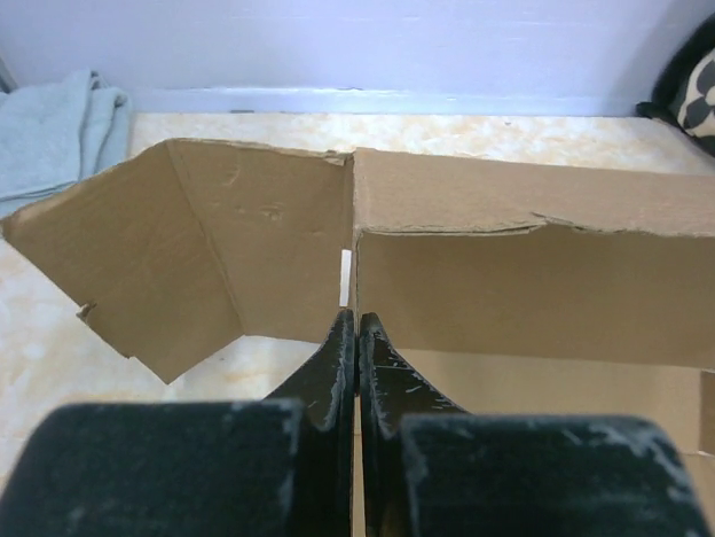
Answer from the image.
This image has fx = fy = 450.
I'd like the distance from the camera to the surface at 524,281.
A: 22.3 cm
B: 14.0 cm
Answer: A: 22.3 cm
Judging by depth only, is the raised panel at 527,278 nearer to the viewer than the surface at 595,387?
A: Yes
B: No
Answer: A: Yes
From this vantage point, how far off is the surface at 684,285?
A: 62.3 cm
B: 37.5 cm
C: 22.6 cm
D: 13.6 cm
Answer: C: 22.6 cm
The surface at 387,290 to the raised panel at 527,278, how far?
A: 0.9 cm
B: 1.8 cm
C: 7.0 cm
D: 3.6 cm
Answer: C: 7.0 cm
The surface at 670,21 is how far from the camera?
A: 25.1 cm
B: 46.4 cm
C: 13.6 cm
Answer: B: 46.4 cm
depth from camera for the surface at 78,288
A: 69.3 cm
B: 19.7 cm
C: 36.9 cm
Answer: B: 19.7 cm
